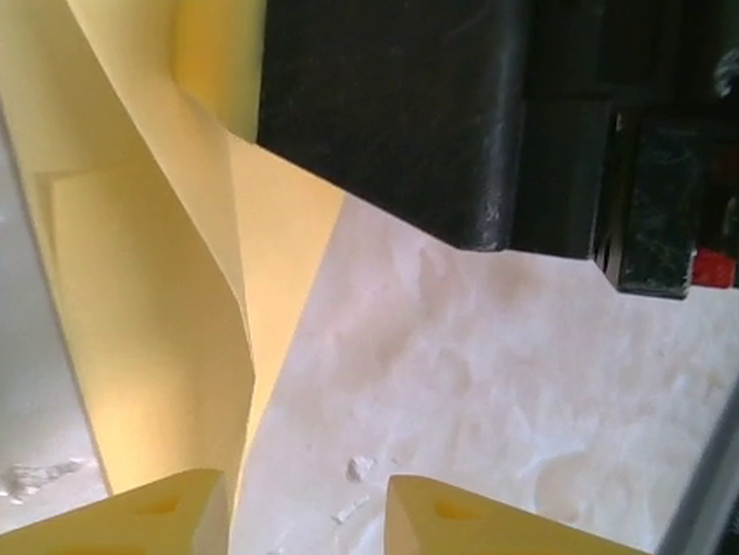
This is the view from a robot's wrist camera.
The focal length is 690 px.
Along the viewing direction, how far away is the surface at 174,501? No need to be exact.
It's roughly 8 cm from the lens.

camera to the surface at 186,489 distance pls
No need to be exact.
8 cm.

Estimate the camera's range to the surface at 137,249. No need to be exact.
About 13 cm.

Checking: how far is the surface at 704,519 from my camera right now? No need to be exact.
Depth: 35 cm.

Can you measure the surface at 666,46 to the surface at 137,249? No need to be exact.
I get 10 cm.

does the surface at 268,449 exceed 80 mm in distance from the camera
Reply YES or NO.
YES.

